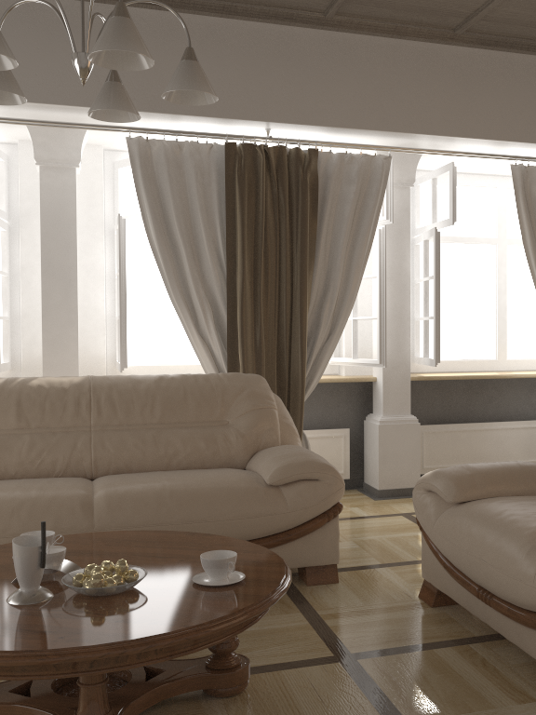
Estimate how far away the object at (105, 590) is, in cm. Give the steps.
Endpoints: (60, 582), (144, 578)
Actual span: about 23.4 cm
Span in pixels = sqrt((144 - 60)^2 + (582 - 578)^2) = 84 px
Focal length: about 830 px
Depth = focal length * actual span / span in pixels = 830 * 23.4 / 84 = 231.2 cm
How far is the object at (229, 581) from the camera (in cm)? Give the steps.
Endpoints: (191, 580), (245, 577)
Actual span: about 15.4 cm
Span in pixels = sqrt((245 - 191)^2 + (580 - 577)^2) = 54 px
Depth = focal length * actual span / span in pixels = 830 * 15.4 / 54 = 236.7 cm
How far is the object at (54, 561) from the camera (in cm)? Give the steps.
Endpoints: (19, 585), (77, 565)
Actual span: about 17.9 cm
Span in pixels = sqrt((77 - 19)^2 + (585 - 565)^2) = 61 px
Depth = focal length * actual span / span in pixels = 830 * 17.9 / 61 = 243.6 cm
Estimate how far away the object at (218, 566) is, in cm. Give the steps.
Endpoints: (200, 557), (237, 557)
Actual span: about 10.6 cm
Span in pixels = 237 - 200 = 37 px
Depth = focal length * actual span / span in pixels = 830 * 10.6 / 37 = 237.8 cm
